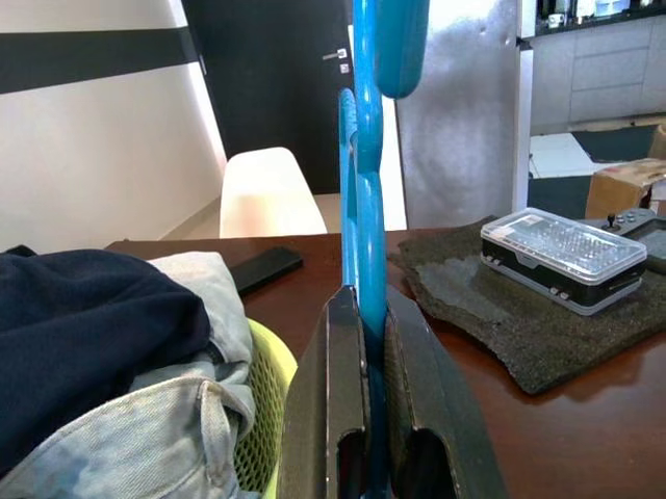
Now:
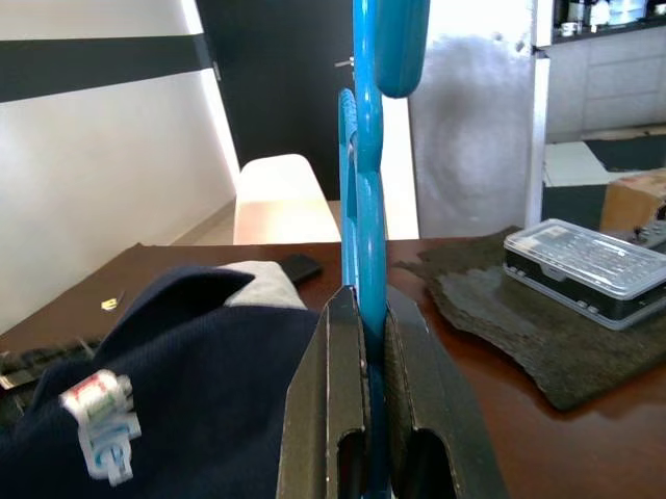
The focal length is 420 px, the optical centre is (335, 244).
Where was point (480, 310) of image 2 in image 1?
[456, 298]
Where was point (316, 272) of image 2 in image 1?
[297, 265]
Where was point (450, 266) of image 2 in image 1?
[428, 256]
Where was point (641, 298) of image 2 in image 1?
[611, 284]
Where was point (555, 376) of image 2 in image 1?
[526, 362]
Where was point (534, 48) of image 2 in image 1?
[518, 39]
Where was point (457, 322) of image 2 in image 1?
[433, 311]
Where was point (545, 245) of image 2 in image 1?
[520, 234]
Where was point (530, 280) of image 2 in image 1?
[505, 268]
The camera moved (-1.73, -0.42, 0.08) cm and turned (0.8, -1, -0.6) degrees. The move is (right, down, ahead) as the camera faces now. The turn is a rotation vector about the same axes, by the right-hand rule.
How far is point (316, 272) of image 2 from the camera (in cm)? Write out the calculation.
In image 1: (297, 265)
Lens distortion: small
With the camera's turn undone = (297, 265) rotated by (-0.8, 1, 0.6) degrees = (304, 270)
Parallax in x = 304 - 316 = -12 px
Pixels from centre = 304 - 335 = -31 px
Depth = (focal length * move right - pixels from centre * move ahead) / parallax = (420 * (-1.73) - (-31) * 0.08) / (-12) = (-726.6 - (-2.48)) / (-12) = -724.12 / (-12) = 60.3 cm
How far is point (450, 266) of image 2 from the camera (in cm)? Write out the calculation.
In image 1: (428, 256)
Lens distortion: small
With the camera's turn undone = (428, 256) rotated by (-0.8, 1, 0.6) degrees = (436, 263)
Parallax in x = 436 - 450 = -14 px
Pixels from centre = 436 - 335 = 101 px
Depth = (focal length * move right - pixels from centre * move ahead) / parallax = (420 * (-1.73) - 101 * 0.08) / (-14) = (-726.6 - 8.08) / (-14) = -734.68 / (-14) = 52.5 cm
